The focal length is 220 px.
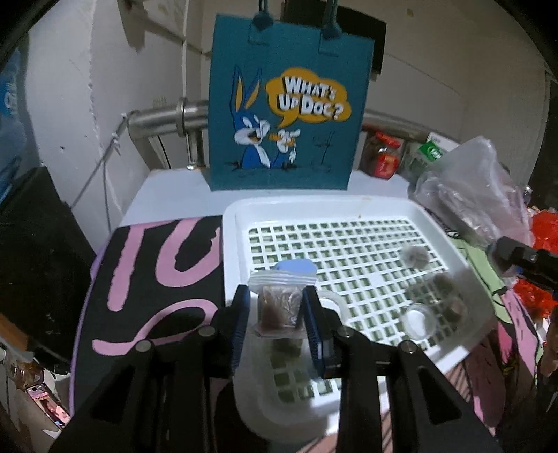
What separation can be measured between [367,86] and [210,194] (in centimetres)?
33.1

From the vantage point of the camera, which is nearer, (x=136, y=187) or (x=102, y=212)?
(x=102, y=212)

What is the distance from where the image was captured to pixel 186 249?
242mm

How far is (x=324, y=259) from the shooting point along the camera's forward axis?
238mm

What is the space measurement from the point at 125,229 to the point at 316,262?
10.42 inches

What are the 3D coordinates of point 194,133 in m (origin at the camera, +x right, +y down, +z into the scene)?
(-0.162, -0.202, 0.366)

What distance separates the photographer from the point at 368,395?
46 millimetres

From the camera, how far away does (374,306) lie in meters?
0.195

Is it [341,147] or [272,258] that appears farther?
[341,147]

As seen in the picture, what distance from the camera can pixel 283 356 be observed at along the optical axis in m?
0.154

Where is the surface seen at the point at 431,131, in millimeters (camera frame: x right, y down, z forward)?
(439, -295, 436)

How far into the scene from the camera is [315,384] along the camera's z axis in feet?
0.451

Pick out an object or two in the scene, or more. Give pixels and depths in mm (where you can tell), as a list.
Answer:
- clear cup (417, 319)
- blue cap (296, 267)
- teal bag (289, 105): 295 mm
- counter (174, 195): 332 mm

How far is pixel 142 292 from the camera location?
192mm

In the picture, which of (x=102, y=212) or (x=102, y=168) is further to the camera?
(x=102, y=212)

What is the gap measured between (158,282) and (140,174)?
1.006ft

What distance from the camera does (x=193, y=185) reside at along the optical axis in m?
0.357

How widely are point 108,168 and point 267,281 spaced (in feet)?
1.084
